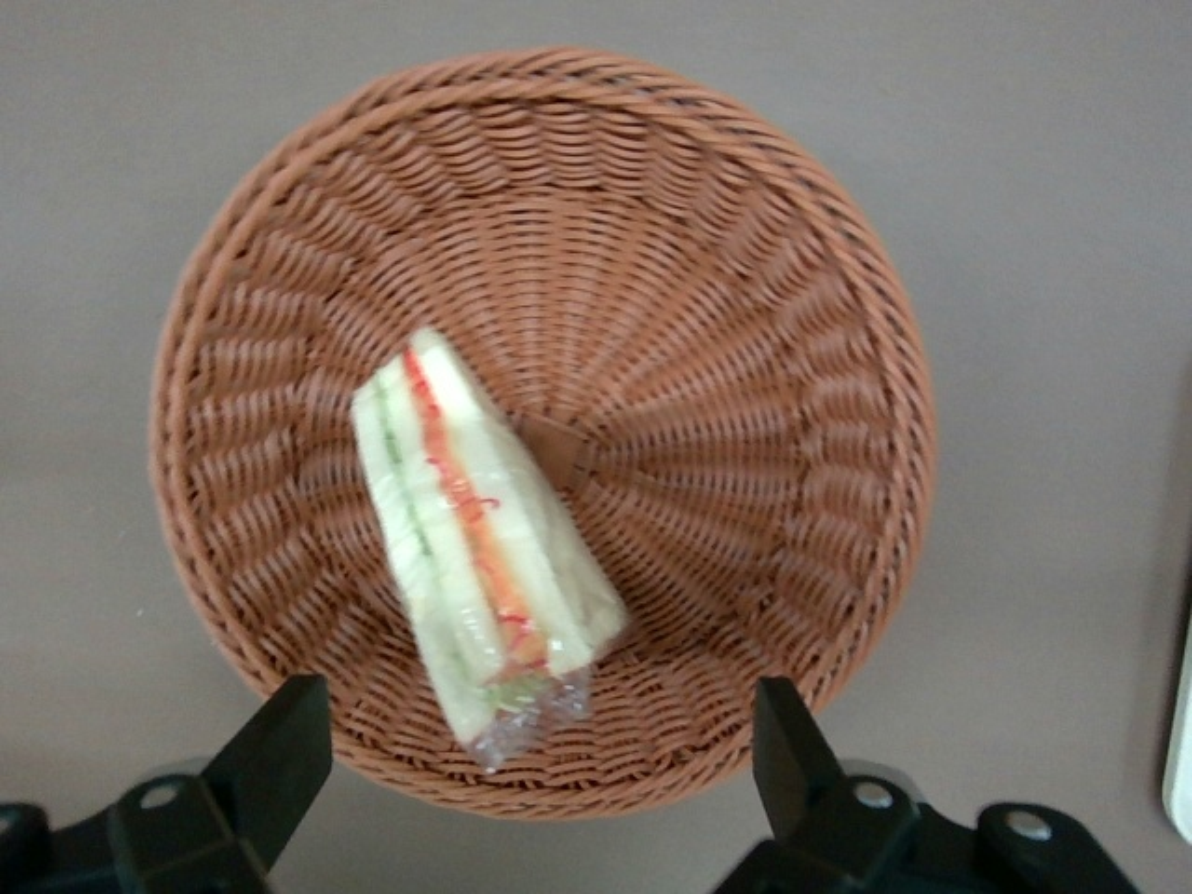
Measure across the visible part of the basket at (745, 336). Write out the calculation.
Real size ≈ 28.7 cm
Edge pixels: (237, 188), (849, 675)
Size in the image = √((849 - 237)² + (675 - 188)²) = 782 px
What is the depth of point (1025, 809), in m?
0.097
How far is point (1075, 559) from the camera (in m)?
0.334
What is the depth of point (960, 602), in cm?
33.8
